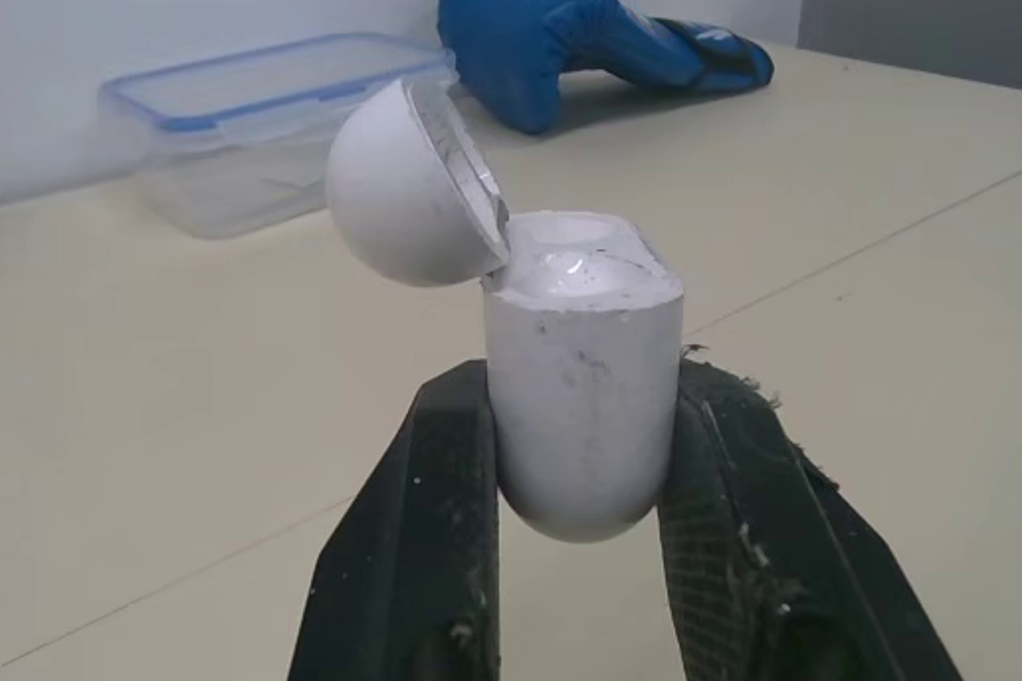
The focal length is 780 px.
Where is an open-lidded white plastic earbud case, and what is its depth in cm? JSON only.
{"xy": [581, 303], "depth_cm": 7.3}
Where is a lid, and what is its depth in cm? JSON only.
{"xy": [418, 208], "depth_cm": 7.4}
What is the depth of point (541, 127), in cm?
59.9
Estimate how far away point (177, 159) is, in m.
0.443
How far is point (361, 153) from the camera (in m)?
0.074
